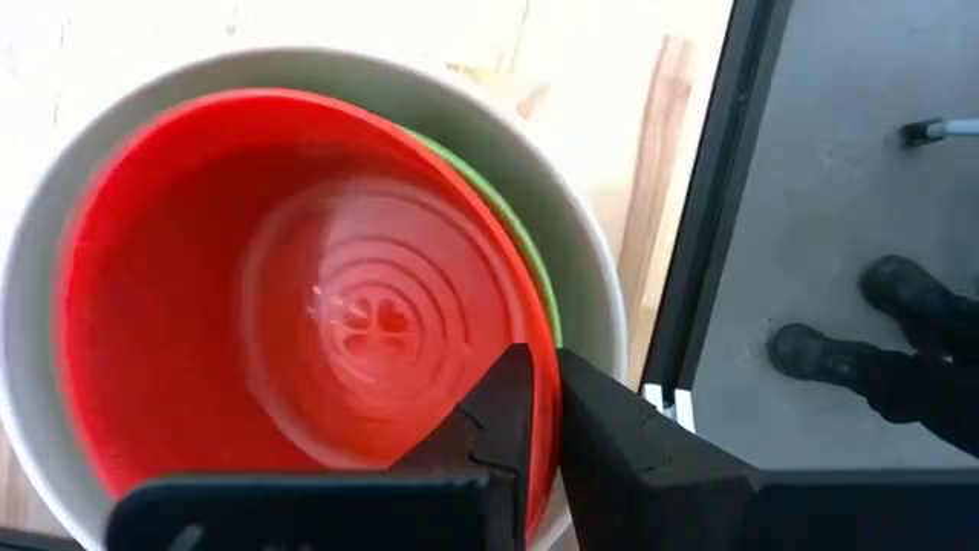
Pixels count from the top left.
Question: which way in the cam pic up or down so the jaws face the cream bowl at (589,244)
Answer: Up

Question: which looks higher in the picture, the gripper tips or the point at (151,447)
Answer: The gripper tips

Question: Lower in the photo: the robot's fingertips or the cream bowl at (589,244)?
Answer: The robot's fingertips

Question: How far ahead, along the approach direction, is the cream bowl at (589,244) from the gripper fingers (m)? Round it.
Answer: 0.02 m

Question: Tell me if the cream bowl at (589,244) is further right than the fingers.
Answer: Yes

